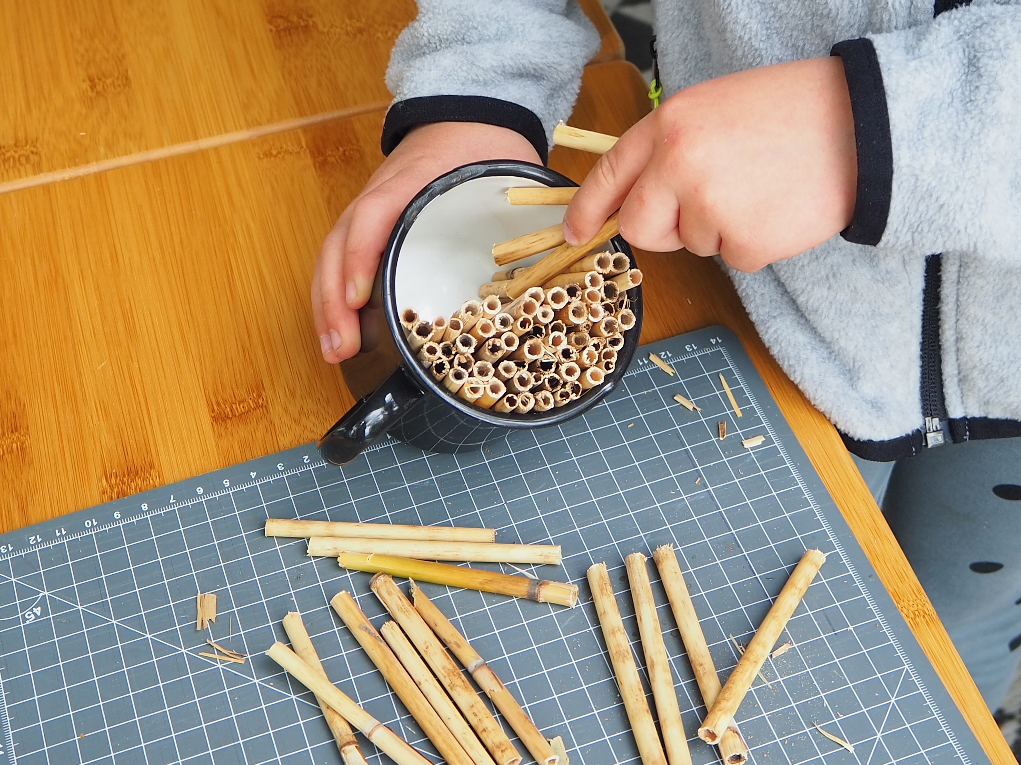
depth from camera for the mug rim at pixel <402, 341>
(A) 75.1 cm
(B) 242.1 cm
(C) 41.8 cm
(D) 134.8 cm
(C)

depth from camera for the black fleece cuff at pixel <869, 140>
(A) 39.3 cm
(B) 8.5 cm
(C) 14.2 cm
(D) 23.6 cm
(A)

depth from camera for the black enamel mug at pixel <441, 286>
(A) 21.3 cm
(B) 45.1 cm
(B)

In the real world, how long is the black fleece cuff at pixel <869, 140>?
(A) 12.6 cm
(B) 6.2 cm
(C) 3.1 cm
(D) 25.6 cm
(B)

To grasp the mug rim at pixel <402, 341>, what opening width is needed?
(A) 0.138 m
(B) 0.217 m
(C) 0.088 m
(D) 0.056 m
(C)

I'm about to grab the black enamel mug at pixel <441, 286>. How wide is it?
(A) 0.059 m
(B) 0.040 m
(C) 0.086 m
(C)

